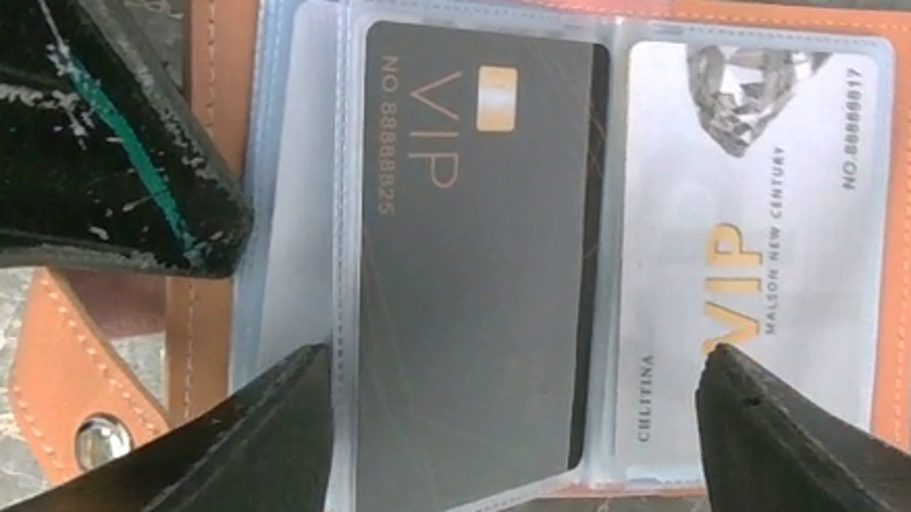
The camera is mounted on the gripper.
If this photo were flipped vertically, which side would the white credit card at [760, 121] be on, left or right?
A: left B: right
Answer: B: right
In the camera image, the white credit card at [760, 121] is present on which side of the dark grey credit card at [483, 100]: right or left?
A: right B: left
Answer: A: right
